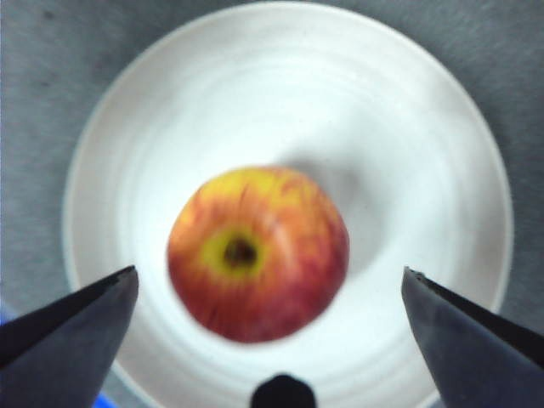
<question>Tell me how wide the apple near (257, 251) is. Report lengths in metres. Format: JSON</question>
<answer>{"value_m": 0.066}</answer>
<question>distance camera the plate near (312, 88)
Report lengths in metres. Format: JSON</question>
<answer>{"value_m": 0.191}</answer>
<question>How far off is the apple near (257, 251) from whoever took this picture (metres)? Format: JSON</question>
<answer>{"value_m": 0.132}</answer>
